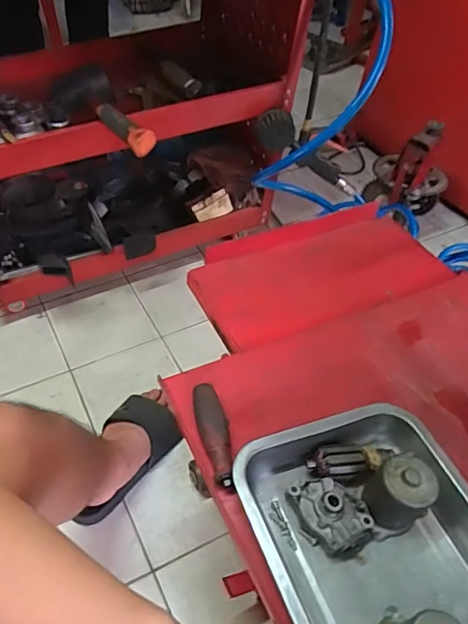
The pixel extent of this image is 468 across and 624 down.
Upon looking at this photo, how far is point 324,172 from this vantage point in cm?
104.1

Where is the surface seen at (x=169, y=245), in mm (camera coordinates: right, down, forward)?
(-144, -148, 1101)

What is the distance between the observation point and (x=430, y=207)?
1304mm

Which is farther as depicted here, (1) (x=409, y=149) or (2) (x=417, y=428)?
(1) (x=409, y=149)

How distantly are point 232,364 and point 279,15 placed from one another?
759mm

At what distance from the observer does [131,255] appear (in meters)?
1.053

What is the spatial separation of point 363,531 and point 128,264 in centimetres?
73.5

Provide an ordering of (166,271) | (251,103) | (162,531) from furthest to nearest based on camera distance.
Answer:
(166,271) → (251,103) → (162,531)

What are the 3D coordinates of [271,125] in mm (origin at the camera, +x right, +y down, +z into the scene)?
(65, -342, 931)

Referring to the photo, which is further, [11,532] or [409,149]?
[409,149]

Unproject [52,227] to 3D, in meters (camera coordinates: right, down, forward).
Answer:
(-0.405, -0.188, 1.076)

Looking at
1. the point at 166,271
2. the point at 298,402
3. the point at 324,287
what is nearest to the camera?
the point at 298,402

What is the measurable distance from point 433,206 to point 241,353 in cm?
88.0

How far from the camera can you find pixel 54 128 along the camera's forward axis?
82.8cm

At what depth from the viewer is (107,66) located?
107.0 cm

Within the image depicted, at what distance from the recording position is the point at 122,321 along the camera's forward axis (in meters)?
1.086

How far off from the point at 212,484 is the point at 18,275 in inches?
25.91

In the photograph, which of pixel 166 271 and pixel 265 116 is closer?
pixel 265 116

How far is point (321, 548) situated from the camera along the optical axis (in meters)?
0.503

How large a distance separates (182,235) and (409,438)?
689 mm

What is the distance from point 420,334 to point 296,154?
0.920ft

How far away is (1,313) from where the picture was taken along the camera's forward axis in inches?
41.91

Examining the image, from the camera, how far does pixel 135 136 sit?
0.726m
